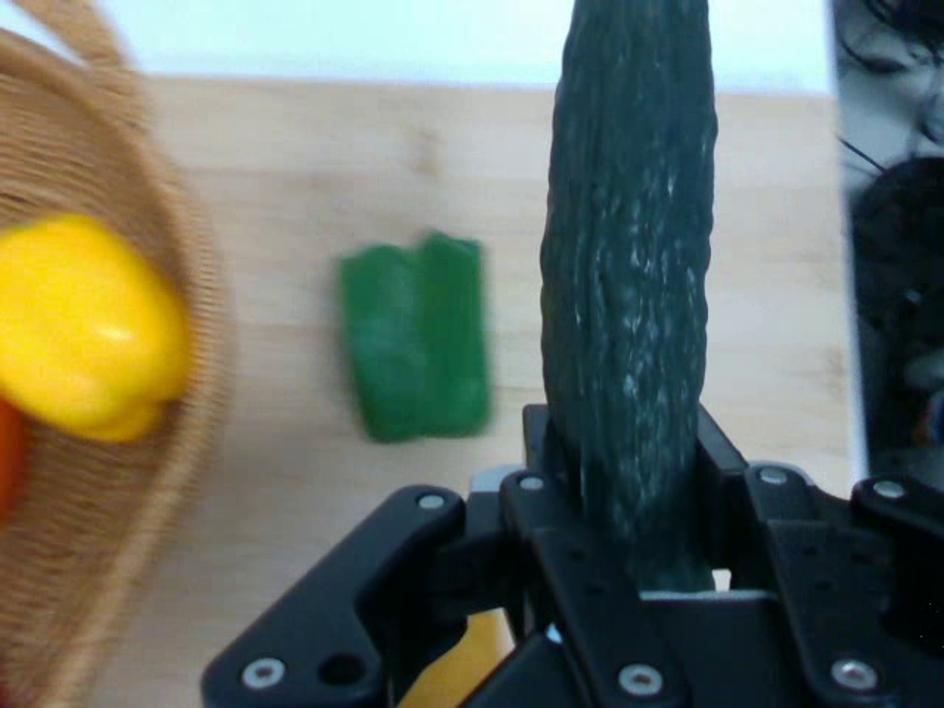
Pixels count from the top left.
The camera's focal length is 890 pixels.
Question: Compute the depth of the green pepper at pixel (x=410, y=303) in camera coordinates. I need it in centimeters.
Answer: Somewhere near 33.3 cm.

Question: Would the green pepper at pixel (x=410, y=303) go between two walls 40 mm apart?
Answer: no

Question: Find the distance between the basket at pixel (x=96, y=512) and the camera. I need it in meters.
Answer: Looks like 0.368 m.

